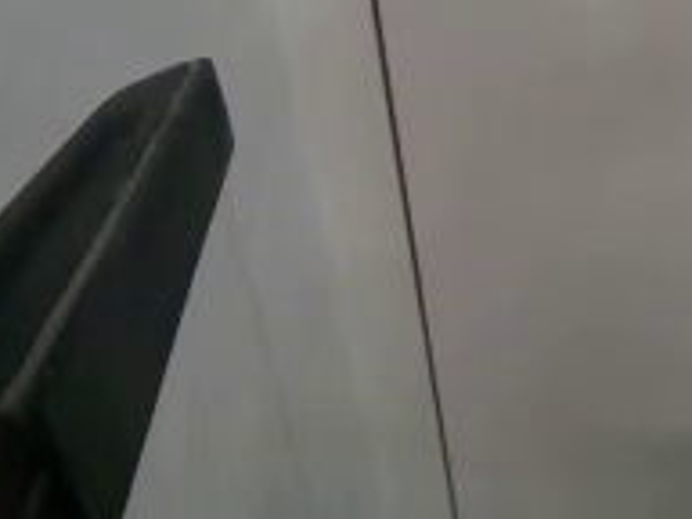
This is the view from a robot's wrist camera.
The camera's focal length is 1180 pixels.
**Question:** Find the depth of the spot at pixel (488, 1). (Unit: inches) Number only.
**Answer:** 14.8

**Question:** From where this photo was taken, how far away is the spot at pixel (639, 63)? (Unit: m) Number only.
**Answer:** 0.384

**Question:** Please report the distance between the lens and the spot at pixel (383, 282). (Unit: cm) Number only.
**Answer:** 48.0

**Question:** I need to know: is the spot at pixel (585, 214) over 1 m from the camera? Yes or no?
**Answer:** no

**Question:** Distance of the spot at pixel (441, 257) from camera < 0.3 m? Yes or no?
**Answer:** no

